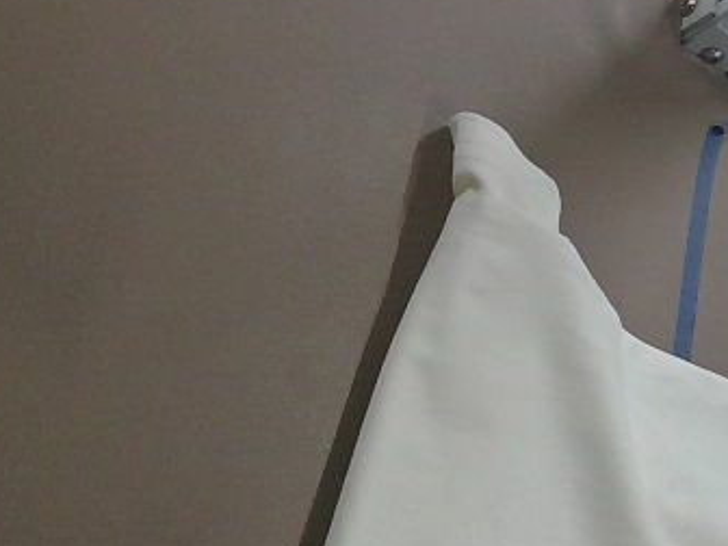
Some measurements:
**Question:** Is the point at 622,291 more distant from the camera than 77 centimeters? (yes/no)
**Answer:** no

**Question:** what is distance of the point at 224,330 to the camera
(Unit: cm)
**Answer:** 31.2

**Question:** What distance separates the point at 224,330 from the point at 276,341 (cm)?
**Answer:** 1.7

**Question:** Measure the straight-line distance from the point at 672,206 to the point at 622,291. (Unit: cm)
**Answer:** 5.6

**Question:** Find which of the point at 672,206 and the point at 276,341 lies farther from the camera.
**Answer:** point at 672,206

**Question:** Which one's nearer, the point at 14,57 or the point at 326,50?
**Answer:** point at 14,57

